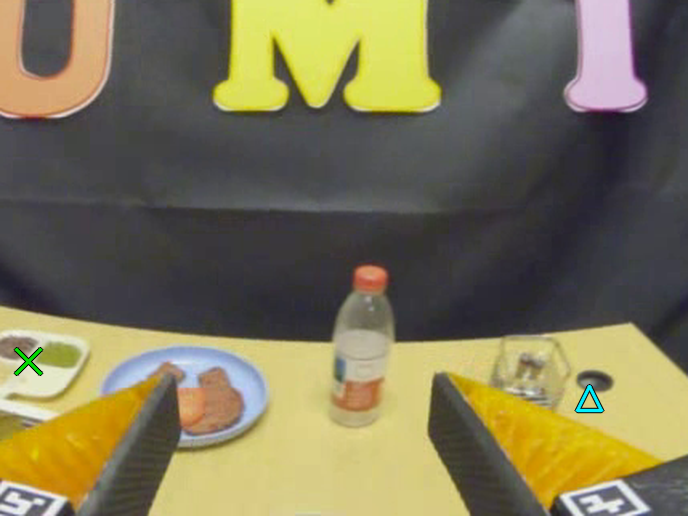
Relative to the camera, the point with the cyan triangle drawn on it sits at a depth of 0.611 meters.
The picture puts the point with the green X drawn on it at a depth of 0.604 meters.
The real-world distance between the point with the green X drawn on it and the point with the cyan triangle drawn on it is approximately 0.747 meters.
